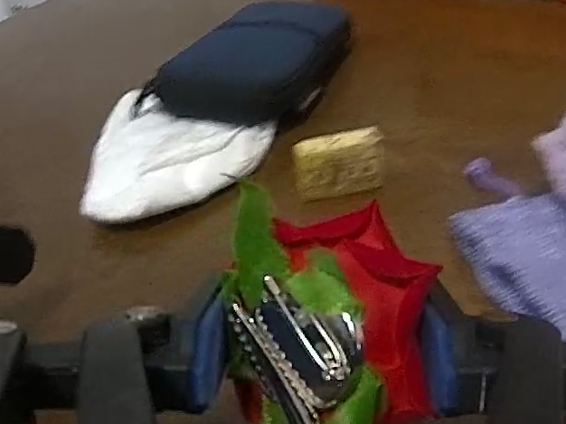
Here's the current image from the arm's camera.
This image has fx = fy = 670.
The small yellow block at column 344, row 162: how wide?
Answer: About 2.4 centimetres
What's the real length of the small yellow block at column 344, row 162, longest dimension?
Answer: About 3.4 centimetres
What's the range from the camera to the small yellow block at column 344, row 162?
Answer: About 25.6 centimetres
